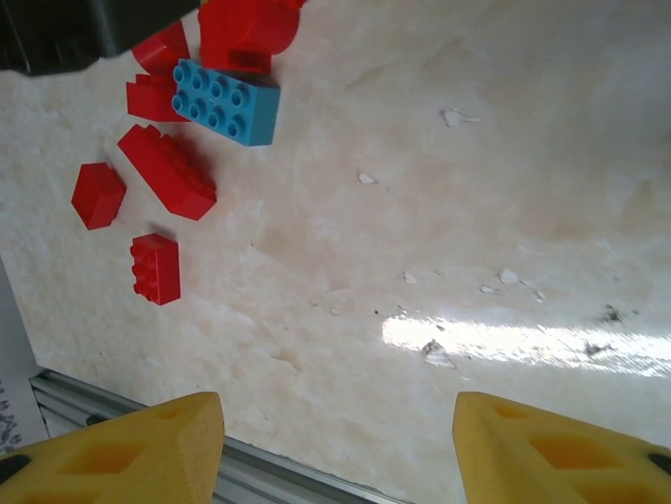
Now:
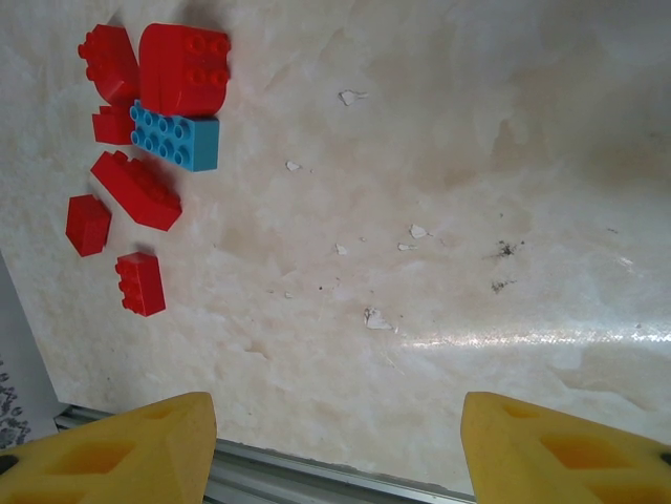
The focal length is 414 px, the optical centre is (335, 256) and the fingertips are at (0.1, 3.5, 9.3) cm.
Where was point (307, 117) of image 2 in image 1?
[395, 129]
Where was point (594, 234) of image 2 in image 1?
out of view
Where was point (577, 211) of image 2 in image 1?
out of view
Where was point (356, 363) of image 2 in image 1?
[404, 394]
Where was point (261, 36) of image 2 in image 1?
[352, 26]
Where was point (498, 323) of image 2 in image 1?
[585, 386]
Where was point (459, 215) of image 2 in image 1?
[564, 270]
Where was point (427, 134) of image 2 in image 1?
[544, 178]
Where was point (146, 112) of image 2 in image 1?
[194, 74]
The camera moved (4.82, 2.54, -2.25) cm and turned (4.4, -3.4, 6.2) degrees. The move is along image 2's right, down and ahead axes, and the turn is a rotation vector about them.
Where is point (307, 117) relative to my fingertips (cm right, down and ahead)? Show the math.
Match in image 1: (395, 129)
Lens distortion: small
Without the rotation = (395, 129) rotated by (-4.4, 3.4, -6.2) degrees = (406, 155)
Shift in x = 406 - 307 = 99 px
Pixels from centre = 406 - 335 = 71 px
Depth = (focal length * move right - pixels from centre * move ahead) / shift = (414 * 4.82 - 71 * (-2.25)) / 99 = (1995.48 - (-159.75)) / 99 = 2155.23 / 99 = 21.8 cm
Right of the camera = (x - centre x) * depth / focal length = (307 - 335) * 21.8 / 414 = -1.5 cm
Down from the camera = (y - centre y) * depth / focal length = (117 - 256) * 21.8 / 414 = -7.3 cm
From the fingertips = (right, down, depth) - fingertips = (-1.5, -7.3, 21.8) - (0.1, 3.5, 9.3) = (-1.6, -10.8, 12.5) cm
Between the fingers? no
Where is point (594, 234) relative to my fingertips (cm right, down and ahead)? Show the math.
Match in image 1: out of view, so can't triangulate
Depth ≈ 15.3 cm
Right of the camera = (x - centre x) * depth / focal length = (594 - 335) * 15.3 / 414 = 9.6 cm
Down from the camera = (y - centre y) * depth / focal length = (234 - 256) * 15.3 / 414 = -0.8 cm
From the fingertips = (right, down, depth) - fingertips = (9.6, -0.8, 15.3) - (0.1, 3.5, 9.3) = (9.5, -4.3, 6.0) cm
Between the fingers? no
